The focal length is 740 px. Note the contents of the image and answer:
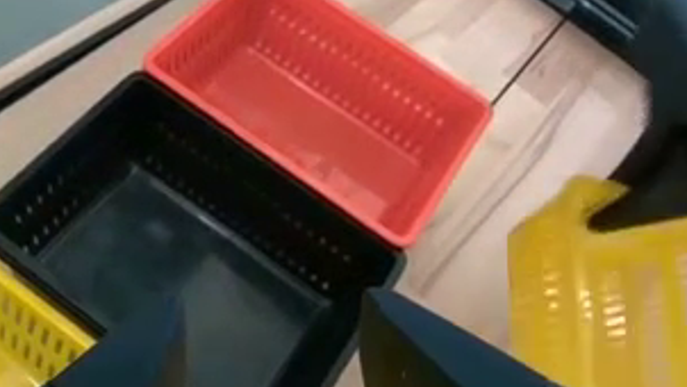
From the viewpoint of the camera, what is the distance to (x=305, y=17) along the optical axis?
0.43m

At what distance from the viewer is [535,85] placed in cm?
62.9

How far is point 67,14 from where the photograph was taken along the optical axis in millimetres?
1556

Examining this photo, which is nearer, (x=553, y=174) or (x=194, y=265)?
(x=194, y=265)

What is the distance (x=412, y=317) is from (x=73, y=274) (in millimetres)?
283

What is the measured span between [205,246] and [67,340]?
0.354 feet

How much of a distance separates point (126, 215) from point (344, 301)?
120 millimetres

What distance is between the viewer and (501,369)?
82 millimetres

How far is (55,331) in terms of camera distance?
0.940 feet

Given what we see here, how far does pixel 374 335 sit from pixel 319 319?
0.29m

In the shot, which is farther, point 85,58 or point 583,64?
point 583,64

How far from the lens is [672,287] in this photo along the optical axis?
410 mm

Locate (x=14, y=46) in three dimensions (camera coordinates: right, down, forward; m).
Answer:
(-0.693, -0.312, 1.461)

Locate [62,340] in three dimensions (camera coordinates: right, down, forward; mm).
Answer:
(-115, 61, 287)

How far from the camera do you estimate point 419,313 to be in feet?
0.33

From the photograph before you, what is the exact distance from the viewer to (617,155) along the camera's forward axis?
61.8 cm

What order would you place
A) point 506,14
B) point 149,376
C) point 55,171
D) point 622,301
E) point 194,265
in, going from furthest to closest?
point 506,14, point 622,301, point 194,265, point 55,171, point 149,376

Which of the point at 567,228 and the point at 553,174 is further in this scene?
the point at 553,174

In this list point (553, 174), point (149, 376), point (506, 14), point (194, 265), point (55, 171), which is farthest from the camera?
point (506, 14)

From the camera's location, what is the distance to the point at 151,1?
50.0 cm

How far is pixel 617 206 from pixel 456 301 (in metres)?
0.12

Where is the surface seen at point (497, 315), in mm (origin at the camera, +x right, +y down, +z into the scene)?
(94, 77, 492)

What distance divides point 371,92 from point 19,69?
0.22 meters
